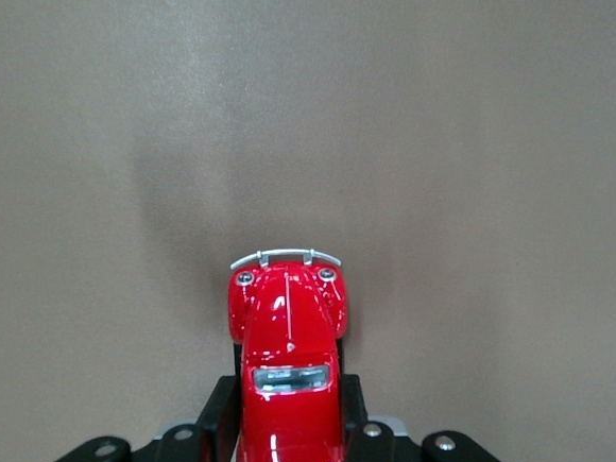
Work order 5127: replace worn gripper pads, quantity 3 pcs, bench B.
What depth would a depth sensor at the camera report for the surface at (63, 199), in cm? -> 16.1
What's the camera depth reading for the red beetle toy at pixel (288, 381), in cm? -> 13.6
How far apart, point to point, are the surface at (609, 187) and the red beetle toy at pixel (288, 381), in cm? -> 15.9
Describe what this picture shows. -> A shiny red toy car with a silver bumper sits between the black jaws of a gripper, against a plain grey-beige surface.
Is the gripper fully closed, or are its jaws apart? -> The gripper's jaws are apart, held open around an object.
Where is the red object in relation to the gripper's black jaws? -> Between the jaws
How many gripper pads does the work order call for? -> The work order calls for 3 pcs.
